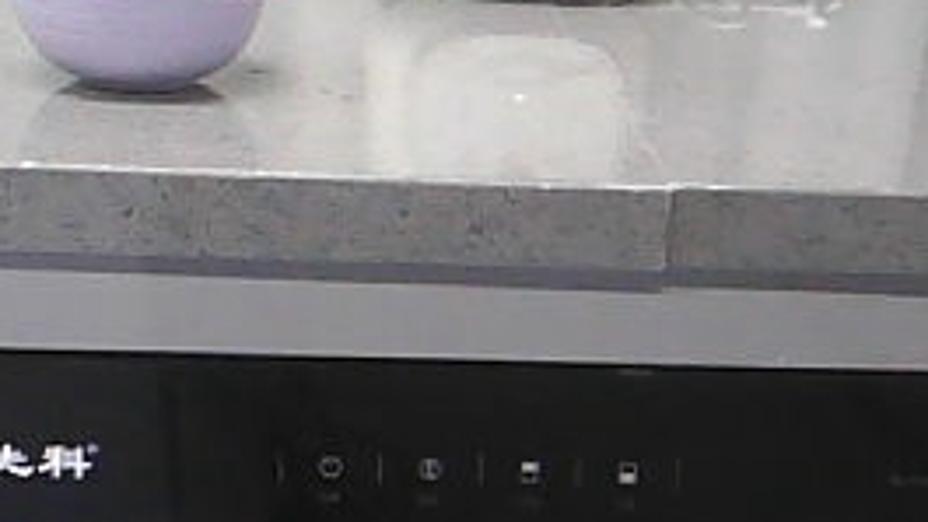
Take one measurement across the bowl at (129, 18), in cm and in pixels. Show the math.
Physical size ≈ 11.6 cm
Endpoints: (16, 13), (254, 25)
Size in the image = √((254 − 16)² + (25 − 13)²) = 238 px
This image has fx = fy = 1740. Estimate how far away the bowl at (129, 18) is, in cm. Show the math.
Depth = focal length × physical size ÷ size in the image = 1740 × 11.6 ÷ 238 = 84.8 cm
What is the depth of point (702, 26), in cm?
114.1
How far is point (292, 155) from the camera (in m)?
0.782
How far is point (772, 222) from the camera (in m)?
0.776
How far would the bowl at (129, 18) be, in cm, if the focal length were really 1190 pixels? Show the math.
Depth = focal length × physical size ÷ size in the image = 1190 × 11.6 ÷ 238 = 58.0 cm
